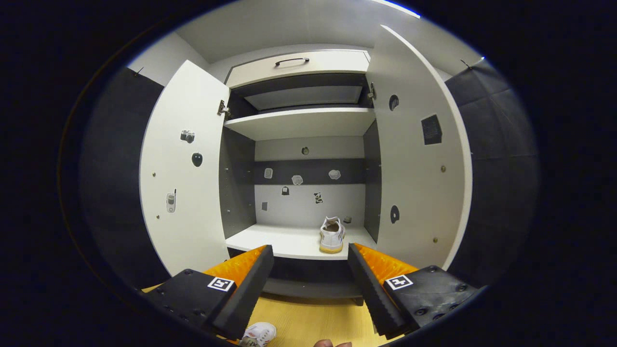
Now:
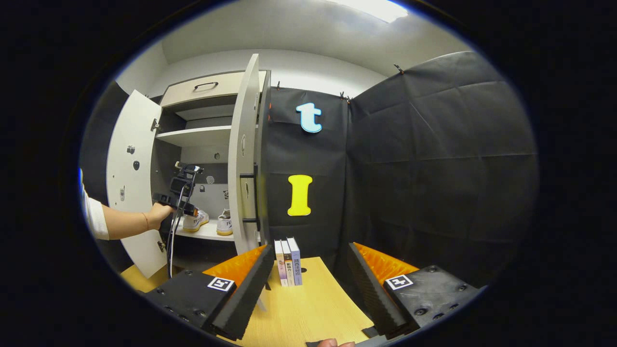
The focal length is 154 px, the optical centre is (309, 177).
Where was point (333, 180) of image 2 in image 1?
hidden
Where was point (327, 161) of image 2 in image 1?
hidden
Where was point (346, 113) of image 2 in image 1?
hidden
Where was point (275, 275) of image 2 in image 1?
hidden
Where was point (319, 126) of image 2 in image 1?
hidden
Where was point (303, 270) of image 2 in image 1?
hidden
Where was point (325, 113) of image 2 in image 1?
hidden
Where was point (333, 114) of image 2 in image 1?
hidden
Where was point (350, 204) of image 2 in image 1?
hidden
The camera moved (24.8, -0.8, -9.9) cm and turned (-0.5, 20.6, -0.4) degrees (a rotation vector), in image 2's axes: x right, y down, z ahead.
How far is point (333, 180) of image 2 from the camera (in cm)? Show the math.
Same point in image 1: hidden, so can't triangulate
Estimated depth ≈ 115.1 cm
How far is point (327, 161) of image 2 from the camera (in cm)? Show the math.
Same point in image 1: hidden, so can't triangulate
Estimated depth ≈ 113.3 cm
